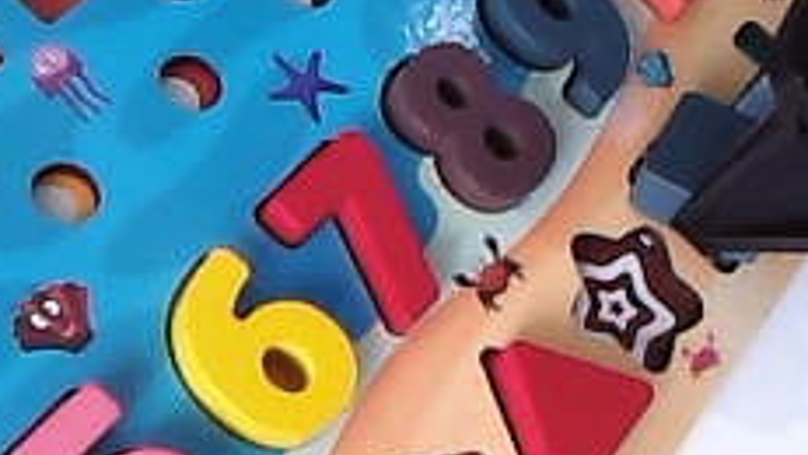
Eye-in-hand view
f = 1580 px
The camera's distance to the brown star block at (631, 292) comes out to 34.3 cm.
